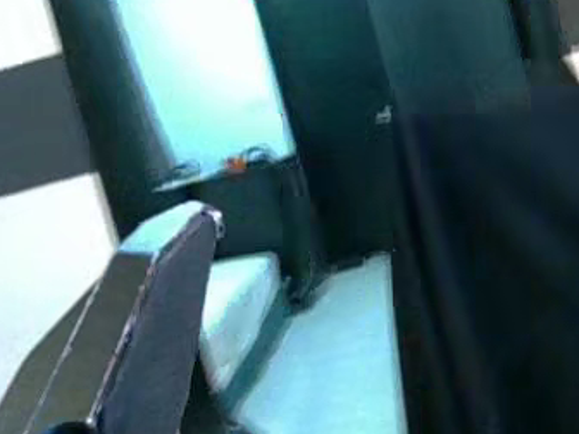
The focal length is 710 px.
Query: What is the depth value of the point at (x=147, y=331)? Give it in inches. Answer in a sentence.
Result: Its depth is about 3.3 in.
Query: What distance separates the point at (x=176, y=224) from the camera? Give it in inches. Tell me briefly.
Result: 4.0 in.
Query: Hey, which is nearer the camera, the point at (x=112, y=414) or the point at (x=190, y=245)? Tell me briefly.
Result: Going with the point at (x=112, y=414).
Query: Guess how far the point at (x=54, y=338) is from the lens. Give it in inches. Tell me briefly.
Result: 3.4 in or so.
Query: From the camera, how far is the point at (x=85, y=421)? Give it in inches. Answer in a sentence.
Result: The camera is 2.8 in from the point at (x=85, y=421).
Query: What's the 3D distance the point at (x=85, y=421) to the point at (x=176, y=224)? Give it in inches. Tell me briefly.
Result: Roughly 1.4 in.
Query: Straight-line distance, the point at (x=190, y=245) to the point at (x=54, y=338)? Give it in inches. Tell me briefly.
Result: Looks like 0.8 in.
